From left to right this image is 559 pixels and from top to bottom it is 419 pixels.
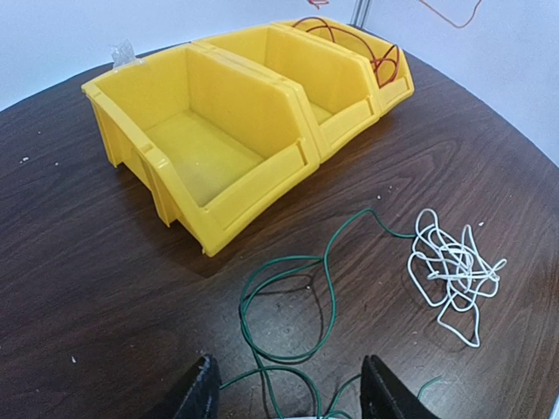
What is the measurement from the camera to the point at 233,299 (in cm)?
19.0

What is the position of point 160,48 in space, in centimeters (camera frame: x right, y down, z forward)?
(-23.0, -30.8, 44.0)

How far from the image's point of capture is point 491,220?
10.82 inches

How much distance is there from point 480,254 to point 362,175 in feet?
0.473

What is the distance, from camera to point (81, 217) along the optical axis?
0.207 m

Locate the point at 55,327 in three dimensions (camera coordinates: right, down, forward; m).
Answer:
(-0.162, 0.077, 0.152)

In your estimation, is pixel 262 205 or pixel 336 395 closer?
pixel 336 395

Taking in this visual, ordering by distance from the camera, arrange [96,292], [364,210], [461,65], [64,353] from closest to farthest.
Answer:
1. [64,353]
2. [96,292]
3. [364,210]
4. [461,65]

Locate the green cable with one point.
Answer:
(325, 271)

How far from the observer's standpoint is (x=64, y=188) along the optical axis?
0.221 meters

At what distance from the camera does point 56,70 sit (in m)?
0.335

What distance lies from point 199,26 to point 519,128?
0.669 metres

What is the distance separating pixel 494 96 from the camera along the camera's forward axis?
0.494 m

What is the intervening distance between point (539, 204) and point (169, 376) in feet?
1.566

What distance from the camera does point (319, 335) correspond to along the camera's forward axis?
7.23 inches

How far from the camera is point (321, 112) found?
33.3cm

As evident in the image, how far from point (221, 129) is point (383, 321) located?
231mm
